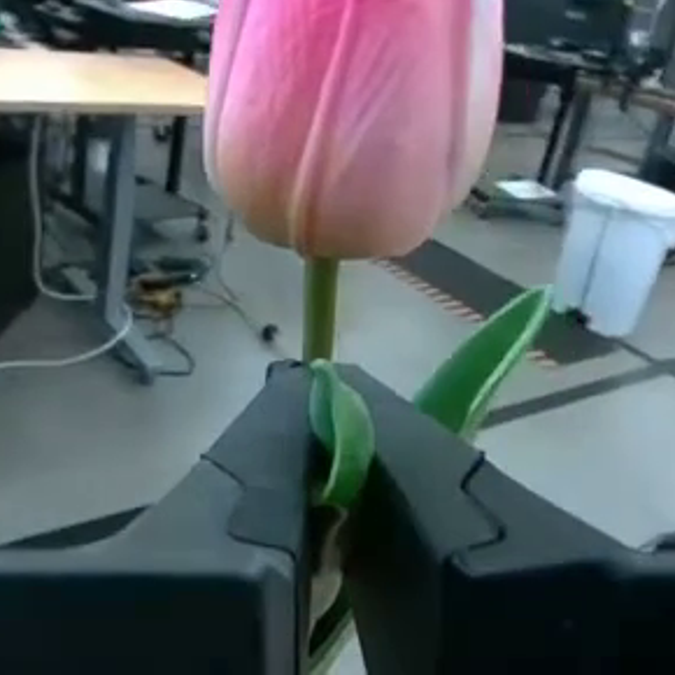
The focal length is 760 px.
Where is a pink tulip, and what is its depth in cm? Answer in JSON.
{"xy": [357, 54], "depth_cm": 8.4}
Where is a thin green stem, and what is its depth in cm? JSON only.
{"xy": [322, 268], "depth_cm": 9.8}
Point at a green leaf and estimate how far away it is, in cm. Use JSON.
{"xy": [336, 406], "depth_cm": 8.5}
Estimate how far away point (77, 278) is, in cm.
275.7
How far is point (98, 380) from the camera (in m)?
2.263
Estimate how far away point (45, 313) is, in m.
2.582
